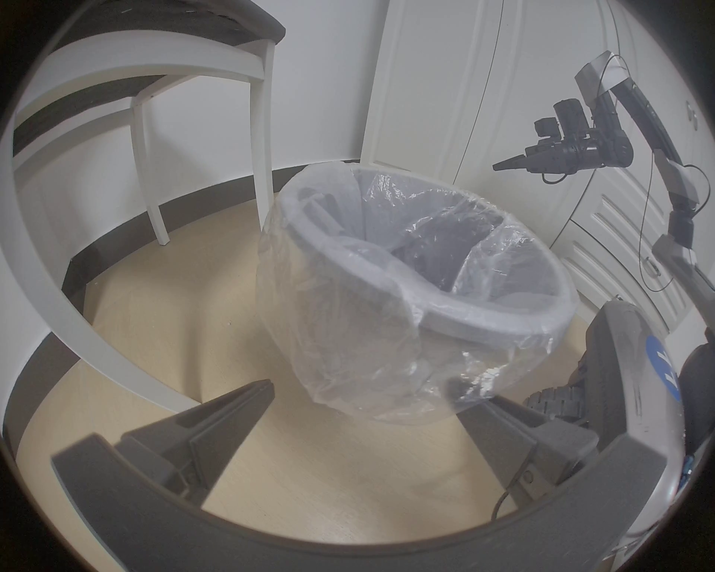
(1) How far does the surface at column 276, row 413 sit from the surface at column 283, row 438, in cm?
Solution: 3.4 cm
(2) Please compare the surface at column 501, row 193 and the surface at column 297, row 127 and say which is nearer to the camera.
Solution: the surface at column 501, row 193
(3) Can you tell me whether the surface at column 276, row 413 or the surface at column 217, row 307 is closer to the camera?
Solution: the surface at column 276, row 413
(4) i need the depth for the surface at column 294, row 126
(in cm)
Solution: 60.4 cm
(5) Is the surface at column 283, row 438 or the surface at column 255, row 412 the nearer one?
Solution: the surface at column 255, row 412
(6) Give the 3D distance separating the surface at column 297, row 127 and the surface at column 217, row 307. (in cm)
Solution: 74.1 cm
